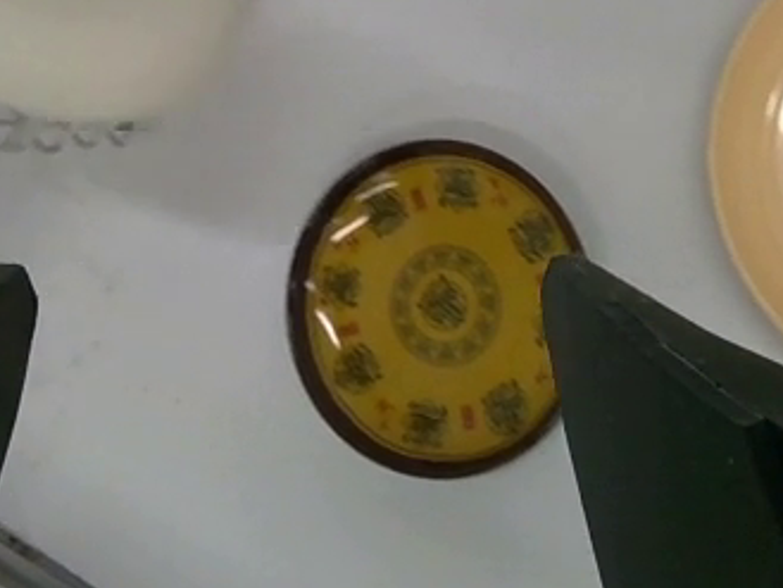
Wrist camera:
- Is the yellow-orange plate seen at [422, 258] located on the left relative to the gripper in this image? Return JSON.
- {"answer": false}
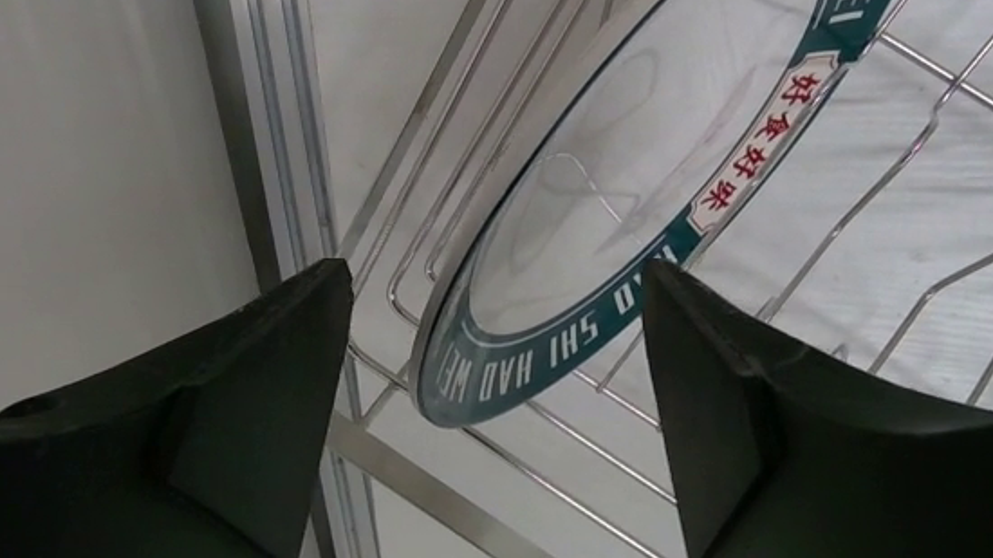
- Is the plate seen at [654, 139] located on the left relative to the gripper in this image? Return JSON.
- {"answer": false}
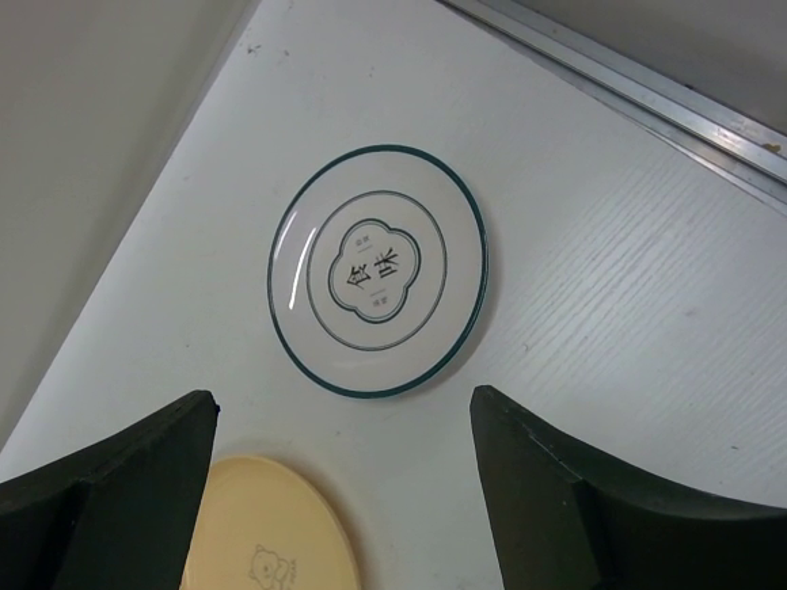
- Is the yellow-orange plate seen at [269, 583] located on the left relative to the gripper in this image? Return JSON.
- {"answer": true}
